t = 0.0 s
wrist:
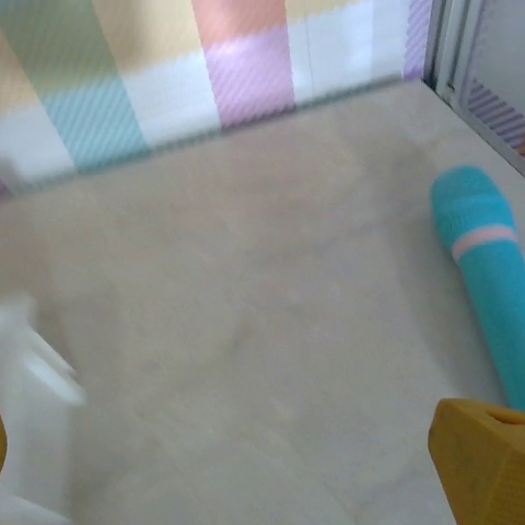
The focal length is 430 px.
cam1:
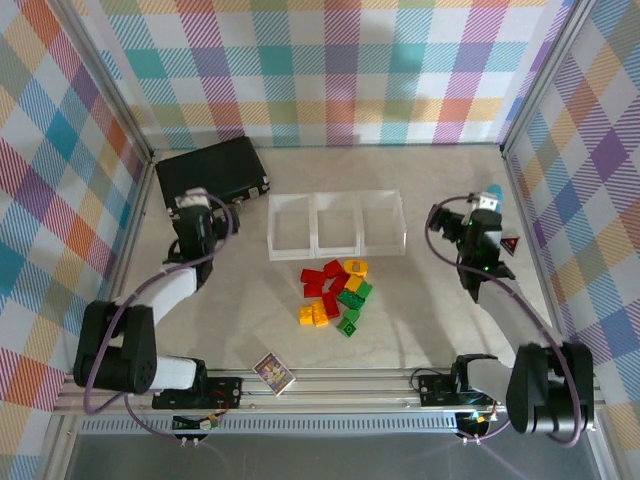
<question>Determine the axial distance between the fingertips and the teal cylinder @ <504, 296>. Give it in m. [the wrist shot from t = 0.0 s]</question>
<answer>0.146 m</answer>
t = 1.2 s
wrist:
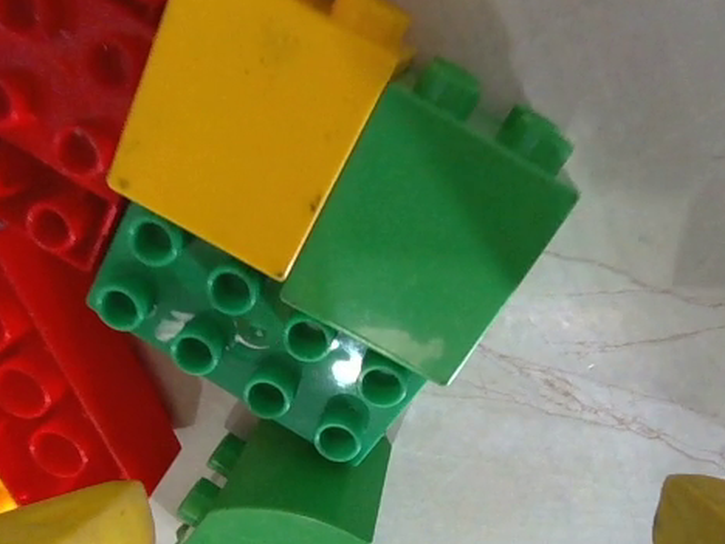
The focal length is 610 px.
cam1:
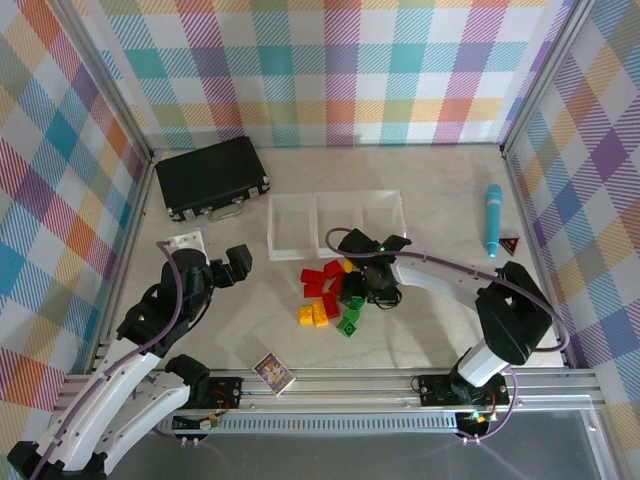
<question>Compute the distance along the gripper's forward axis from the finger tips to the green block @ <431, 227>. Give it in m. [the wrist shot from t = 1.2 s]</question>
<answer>0.017 m</answer>
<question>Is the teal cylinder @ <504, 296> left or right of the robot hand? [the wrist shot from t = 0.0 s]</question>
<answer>Right</answer>
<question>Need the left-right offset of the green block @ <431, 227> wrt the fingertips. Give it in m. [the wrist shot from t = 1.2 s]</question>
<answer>0.004 m right</answer>
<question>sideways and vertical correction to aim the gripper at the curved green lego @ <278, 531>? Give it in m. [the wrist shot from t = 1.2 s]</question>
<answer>0.024 m left; 0.023 m down</answer>
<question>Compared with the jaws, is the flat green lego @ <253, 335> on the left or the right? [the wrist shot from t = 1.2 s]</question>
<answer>Left</answer>
